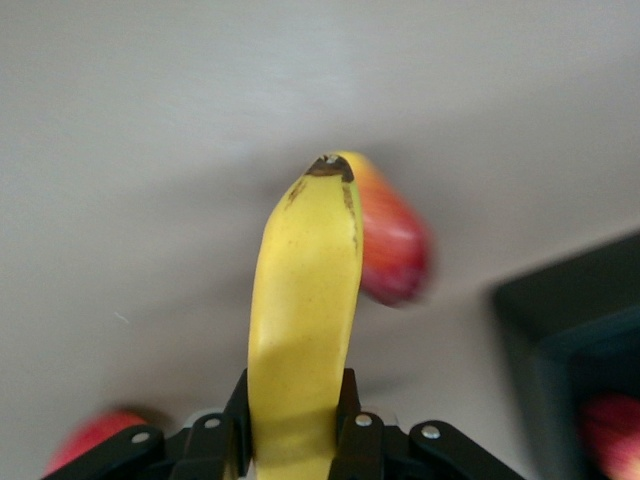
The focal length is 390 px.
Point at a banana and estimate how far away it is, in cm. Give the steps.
Position in the image: (310, 257)
Endpoints: (251, 310), (351, 324)
Apparent size = sqrt((351 - 251)^2 + (324 - 310)^2) = 101 px
True size ≈ 3.2 cm
Depth = focal length * true size / apparent size = 390 * 3.2 / 101 = 12.4 cm
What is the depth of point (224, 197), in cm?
28.4
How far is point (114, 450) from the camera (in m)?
0.102
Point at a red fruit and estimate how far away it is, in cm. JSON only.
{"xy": [610, 417], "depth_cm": 34.7}
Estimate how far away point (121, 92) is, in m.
0.260
